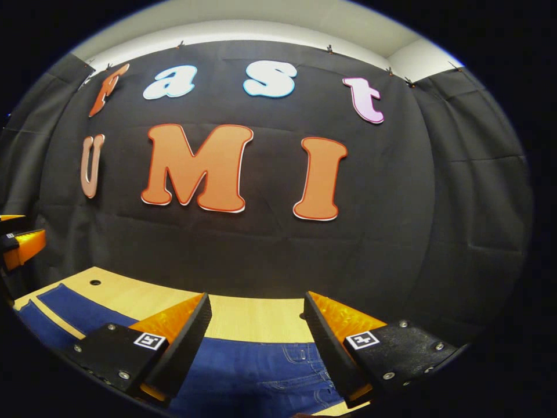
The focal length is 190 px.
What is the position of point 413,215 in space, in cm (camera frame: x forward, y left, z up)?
(68.5, -62.5, -2.5)

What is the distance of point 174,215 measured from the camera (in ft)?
1.79

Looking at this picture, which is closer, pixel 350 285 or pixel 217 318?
pixel 217 318

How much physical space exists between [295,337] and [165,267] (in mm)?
544

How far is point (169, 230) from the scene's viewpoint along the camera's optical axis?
554 mm

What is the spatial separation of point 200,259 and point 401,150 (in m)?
0.97

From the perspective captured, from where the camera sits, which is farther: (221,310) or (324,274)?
(324,274)

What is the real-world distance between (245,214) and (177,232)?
24.6 centimetres

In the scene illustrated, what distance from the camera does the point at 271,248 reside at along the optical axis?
24.32 inches

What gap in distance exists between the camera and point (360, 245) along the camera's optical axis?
666mm

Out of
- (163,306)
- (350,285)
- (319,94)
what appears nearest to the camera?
(163,306)

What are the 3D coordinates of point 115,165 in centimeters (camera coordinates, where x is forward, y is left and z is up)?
(48.1, 60.8, 19.9)

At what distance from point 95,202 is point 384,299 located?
139.9 centimetres

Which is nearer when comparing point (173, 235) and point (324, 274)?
point (173, 235)

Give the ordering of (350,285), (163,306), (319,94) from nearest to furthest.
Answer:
(163,306) → (319,94) → (350,285)

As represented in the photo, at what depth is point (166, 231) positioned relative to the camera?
55.3cm

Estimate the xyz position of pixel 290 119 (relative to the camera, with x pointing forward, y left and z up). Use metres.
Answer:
(0.572, -0.050, 0.349)

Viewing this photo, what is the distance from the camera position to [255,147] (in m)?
0.56

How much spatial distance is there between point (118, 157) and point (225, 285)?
27.92 inches

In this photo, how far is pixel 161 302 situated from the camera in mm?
484

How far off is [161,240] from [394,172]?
95.7 centimetres

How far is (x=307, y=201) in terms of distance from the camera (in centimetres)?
60.6

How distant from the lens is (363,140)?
0.62 m
